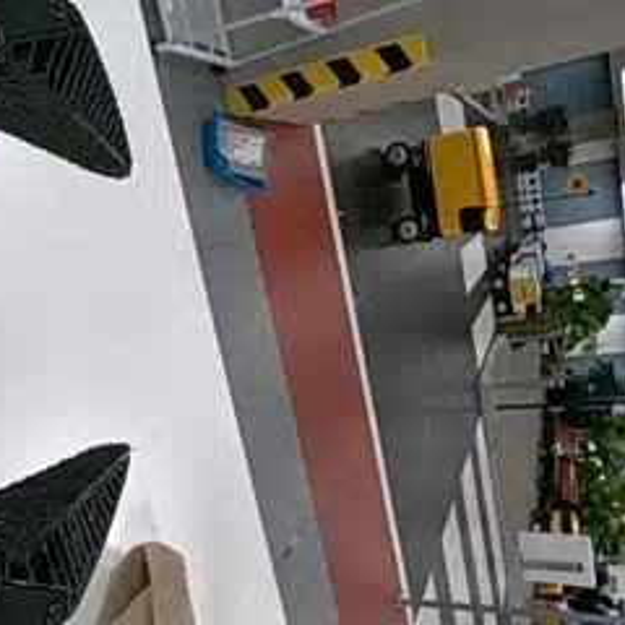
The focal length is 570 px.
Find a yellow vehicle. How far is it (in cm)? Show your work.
Pixel: (446, 162)
Edge pixels: (435, 136), (450, 234)
Apparent span = sqrt((450 - 435)^2 + (234 - 136)^2) = 99 px
Real span ≈ 69.0 cm
Depth = focal length * real span / apparent span = 570 * 69.0 / 99 = 397.3 cm
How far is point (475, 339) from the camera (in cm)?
687.8
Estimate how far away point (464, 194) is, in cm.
392.1
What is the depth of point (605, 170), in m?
11.73
